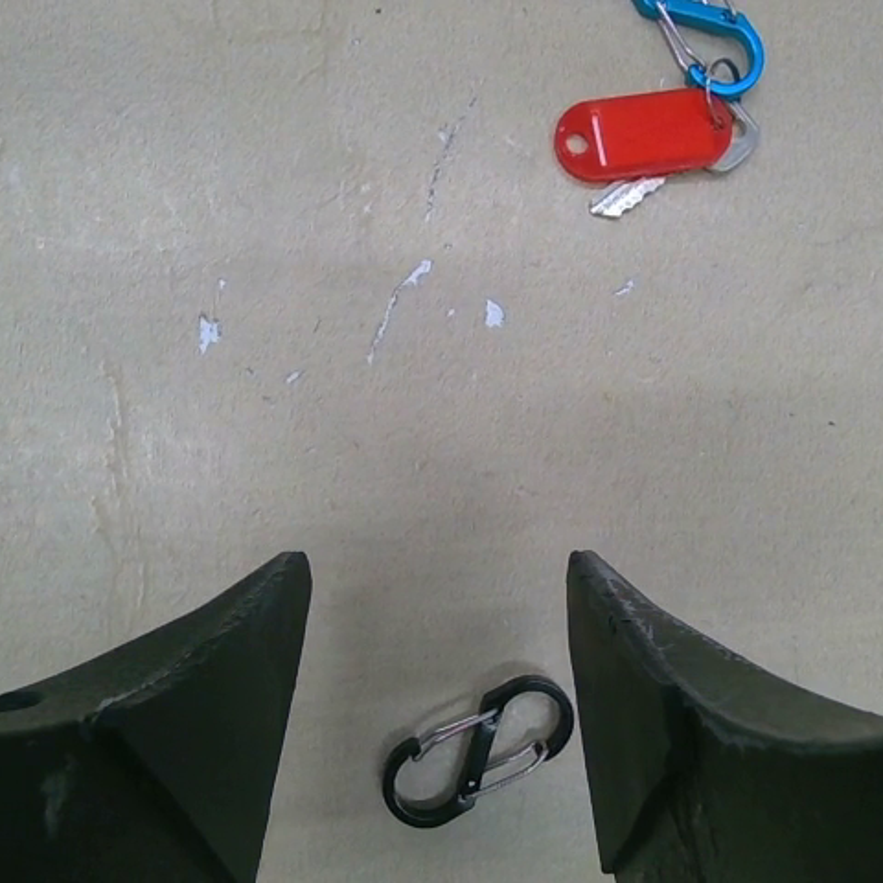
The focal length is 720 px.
[request] gripper left of the red key tag near (653, 133)? Write 1 for yes and 0 for no.
[reply] 1
[request] Pick the black clip near (416, 814) as your reference: is the red key tag near (653, 133) to the left or to the right in the frame?
[reply] Right
[request] Vertically in the image, from the black clip near (416, 814) to the red key tag near (653, 133): up or down?
[reply] Up
